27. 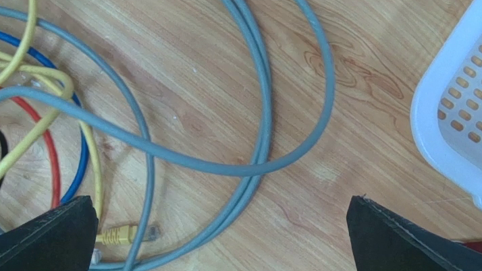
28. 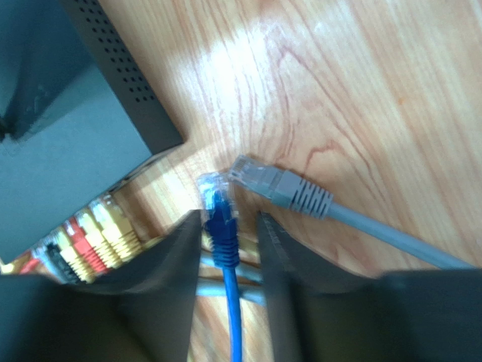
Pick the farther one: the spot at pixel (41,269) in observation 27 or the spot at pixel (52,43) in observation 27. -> the spot at pixel (52,43) in observation 27
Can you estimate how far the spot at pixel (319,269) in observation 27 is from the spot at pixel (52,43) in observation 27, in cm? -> ~27.9 centimetres
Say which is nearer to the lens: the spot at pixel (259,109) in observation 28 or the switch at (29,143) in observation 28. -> the spot at pixel (259,109) in observation 28
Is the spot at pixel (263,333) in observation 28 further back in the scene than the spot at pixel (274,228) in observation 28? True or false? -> true
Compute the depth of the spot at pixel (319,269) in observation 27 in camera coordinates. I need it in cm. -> ~34.5 centimetres
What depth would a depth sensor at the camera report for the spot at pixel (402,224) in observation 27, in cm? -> ~11.3 centimetres
